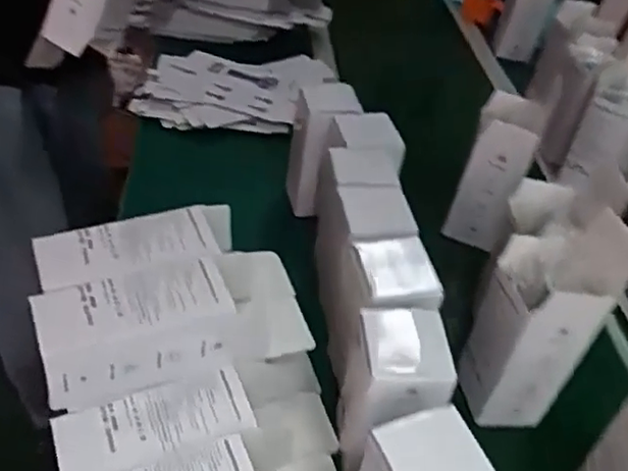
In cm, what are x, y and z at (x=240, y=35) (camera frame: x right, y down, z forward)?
(-13.4, -36.2, 119.2)

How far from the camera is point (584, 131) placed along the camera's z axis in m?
0.973

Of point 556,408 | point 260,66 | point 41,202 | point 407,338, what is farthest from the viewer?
point 260,66

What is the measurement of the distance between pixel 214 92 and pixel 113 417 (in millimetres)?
632

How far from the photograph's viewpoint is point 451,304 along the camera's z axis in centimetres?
90.6

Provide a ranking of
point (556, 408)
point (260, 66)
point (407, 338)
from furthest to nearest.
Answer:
1. point (260, 66)
2. point (556, 408)
3. point (407, 338)

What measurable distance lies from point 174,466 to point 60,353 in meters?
0.134

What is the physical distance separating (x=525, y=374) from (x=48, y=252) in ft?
1.500

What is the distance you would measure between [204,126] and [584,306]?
62.2 cm

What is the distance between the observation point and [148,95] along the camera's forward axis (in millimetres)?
1059

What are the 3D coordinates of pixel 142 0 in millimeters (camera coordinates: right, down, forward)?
(-322, -441, 1237)

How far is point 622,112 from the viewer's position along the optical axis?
2.984 ft

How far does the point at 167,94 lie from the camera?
1066 millimetres

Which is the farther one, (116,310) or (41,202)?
(41,202)

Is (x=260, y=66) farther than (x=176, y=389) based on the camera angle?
Yes

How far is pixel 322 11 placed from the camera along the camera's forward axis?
127.9 cm

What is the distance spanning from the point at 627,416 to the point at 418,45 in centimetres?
82.9

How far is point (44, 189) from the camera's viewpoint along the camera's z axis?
1041 millimetres

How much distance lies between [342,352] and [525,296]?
0.601 feet

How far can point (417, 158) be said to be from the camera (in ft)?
4.886

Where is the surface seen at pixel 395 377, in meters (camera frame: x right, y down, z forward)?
(0.065, 0.115, 0.532)

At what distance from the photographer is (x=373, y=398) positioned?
548mm
